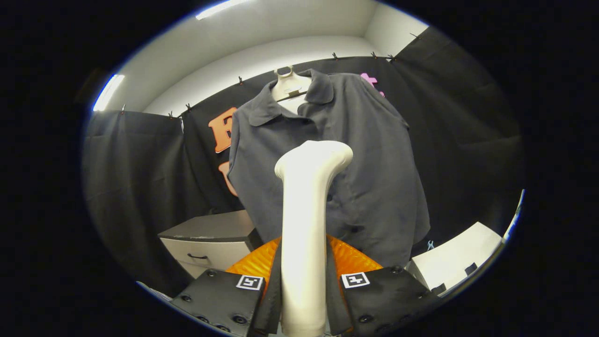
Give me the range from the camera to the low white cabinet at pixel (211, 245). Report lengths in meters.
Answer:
0.357 m.
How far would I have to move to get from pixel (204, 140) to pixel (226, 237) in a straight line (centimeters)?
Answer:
101.4 cm.
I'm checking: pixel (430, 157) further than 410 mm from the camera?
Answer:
Yep.
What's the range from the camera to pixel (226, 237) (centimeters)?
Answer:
35.2 cm.
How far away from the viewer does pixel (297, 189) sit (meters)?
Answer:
0.124 m.
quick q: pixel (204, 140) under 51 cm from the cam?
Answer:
Nope.
